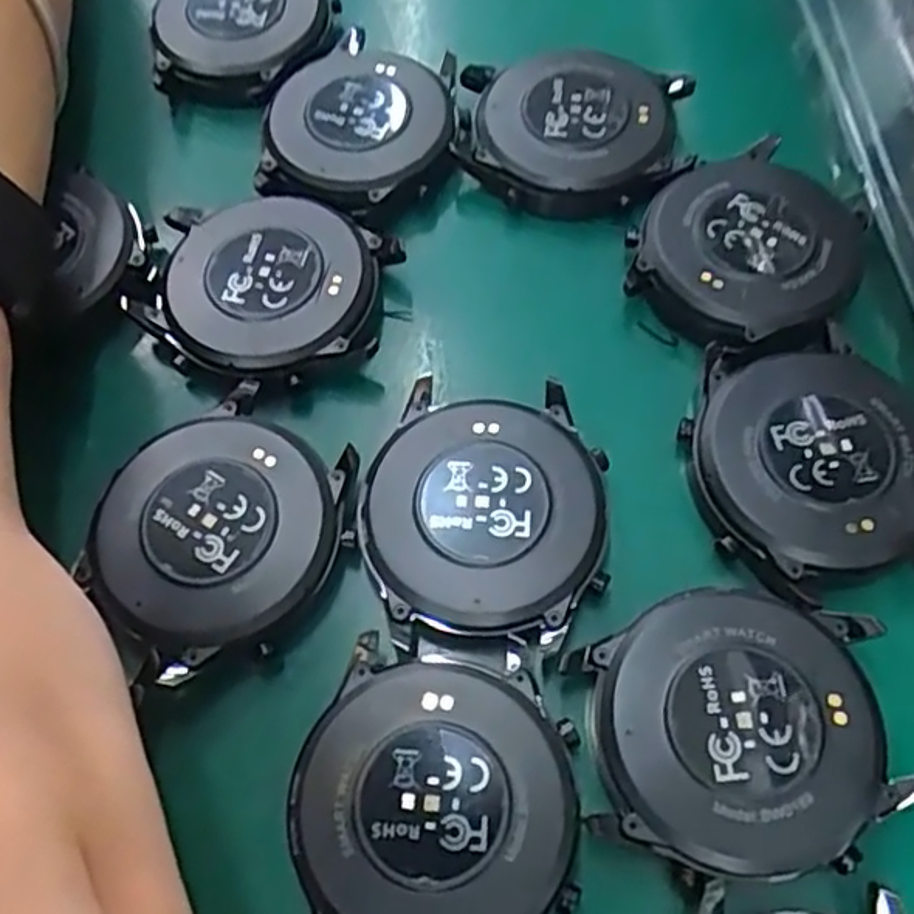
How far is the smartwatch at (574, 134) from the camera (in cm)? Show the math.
Edges: (456, 158), (691, 159)
Actual size ~ 5.4 cm
Size in pixels = sqrt((691 - 456)**2 + (159 - 158)**2) = 235 px
Focal length ~ 880 px
Distance = focal length * actual size / size in pixels = 880 * 5.4 / 235 = 20.2 cm
